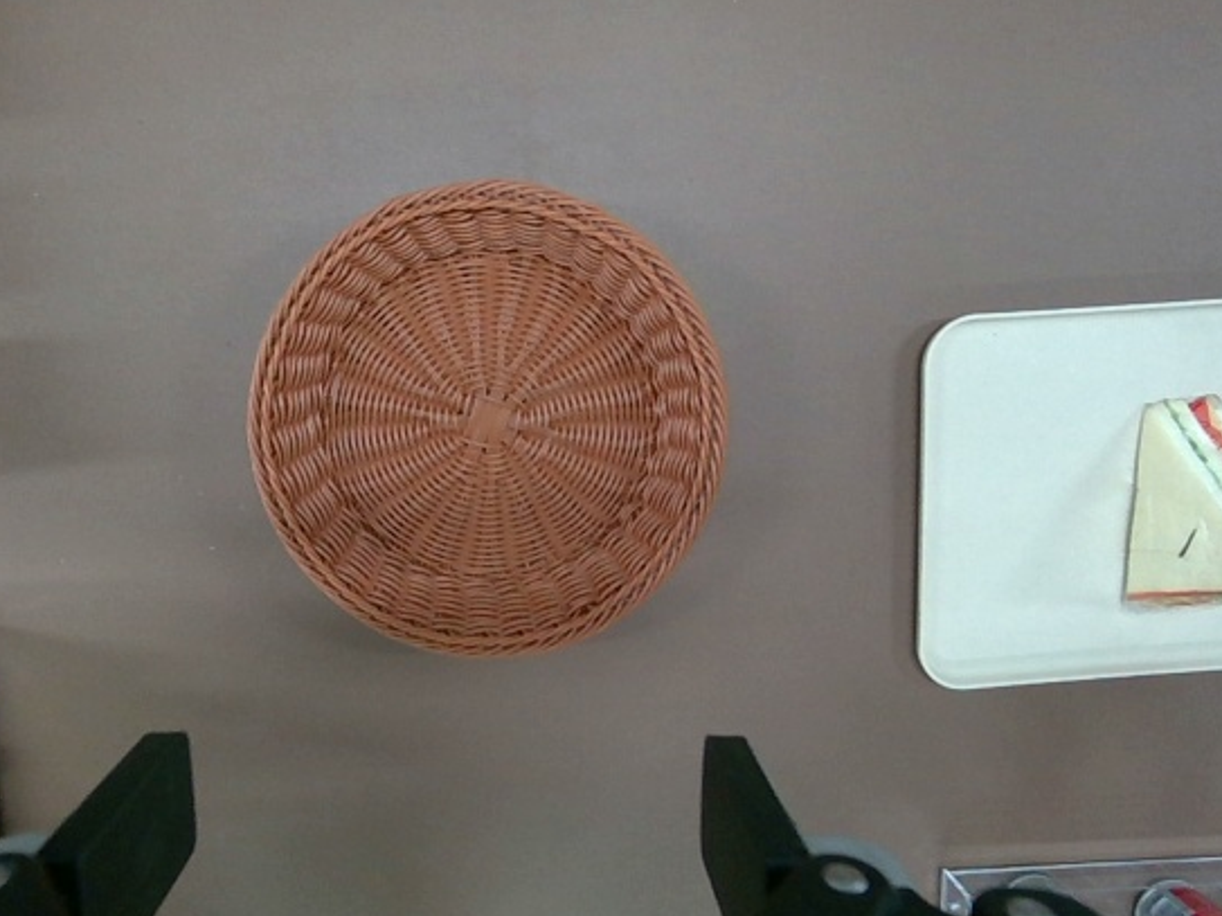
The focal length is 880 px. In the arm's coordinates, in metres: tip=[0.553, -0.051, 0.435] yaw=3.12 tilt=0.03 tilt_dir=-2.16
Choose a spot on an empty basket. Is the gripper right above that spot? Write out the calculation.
Empty basket: pixel (487, 419)
Spot straight below the gripper: (486, 459)
Error right in the image ~ 0.000 m
Error up in the image ~ 0.026 m
Image right, in the arm's axes = (cos(yaw), sin(yaw)) = (cos(3.12), sin(3.12)) = (-1.000, 0.022)
Image up, in the arm's axes = (-sin(yaw), cos(yaw)) = (-0.022, -1.000)
Move = error right * image right + error up * image up = 0.000 * (-1.000, 0.022) + 0.026 * (-0.022, -1.000) = (-0.001, -0.026) m
Target = tip + move = (0.553, -0.051) + (-0.001, -0.026) = (0.552, -0.077) m
Length of the move = sqrt((-0.001)**2 + (-0.026)**2) = 0.026 m
Lined up (within 0.02 m)? 0.026 >= 0.02, so no
